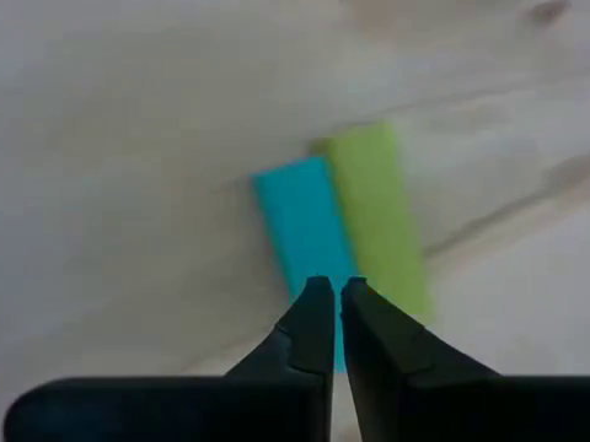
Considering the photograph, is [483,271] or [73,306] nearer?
[73,306]

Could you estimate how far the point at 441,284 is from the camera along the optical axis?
0.164m

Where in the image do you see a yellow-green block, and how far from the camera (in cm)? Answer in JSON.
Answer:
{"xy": [379, 211], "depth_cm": 14.5}

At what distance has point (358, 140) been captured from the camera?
0.465 feet

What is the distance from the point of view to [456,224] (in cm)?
16.1

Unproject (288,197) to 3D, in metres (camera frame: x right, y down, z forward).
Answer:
(-0.002, -0.008, 0.134)

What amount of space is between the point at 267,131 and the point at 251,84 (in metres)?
0.017

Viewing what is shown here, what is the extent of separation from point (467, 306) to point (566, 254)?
0.053 meters

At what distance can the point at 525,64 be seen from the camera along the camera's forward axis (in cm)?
15.7

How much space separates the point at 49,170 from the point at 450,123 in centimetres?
14.3

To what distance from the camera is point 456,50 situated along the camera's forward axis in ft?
0.492

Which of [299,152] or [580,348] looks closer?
[299,152]

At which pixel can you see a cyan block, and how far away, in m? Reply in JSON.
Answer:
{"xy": [301, 233], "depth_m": 0.136}

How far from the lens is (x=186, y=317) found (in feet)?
0.473

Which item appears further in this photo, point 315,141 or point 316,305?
point 315,141

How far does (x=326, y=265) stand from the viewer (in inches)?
5.47

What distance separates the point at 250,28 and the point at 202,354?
0.382 ft

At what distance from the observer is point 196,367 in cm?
14.8

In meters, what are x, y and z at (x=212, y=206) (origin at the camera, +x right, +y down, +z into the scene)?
(-0.029, -0.005, 0.140)
